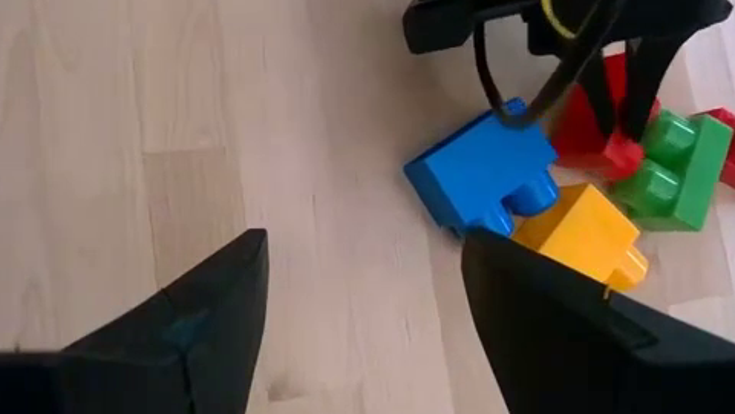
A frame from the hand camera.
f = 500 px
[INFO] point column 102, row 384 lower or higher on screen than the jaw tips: Lower.
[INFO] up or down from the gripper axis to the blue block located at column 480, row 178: Down.
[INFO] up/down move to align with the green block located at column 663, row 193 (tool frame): 0.045 m down.
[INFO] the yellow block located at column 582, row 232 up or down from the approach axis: Down.
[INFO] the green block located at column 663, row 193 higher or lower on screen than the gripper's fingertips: Higher.
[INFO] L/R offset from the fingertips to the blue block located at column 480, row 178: 0.069 m right.
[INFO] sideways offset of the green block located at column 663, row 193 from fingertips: 0.173 m right.
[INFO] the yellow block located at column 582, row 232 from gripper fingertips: 0.187 m.
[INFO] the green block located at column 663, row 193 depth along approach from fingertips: 0.147 m.
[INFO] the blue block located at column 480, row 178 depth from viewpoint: 0.244 m.
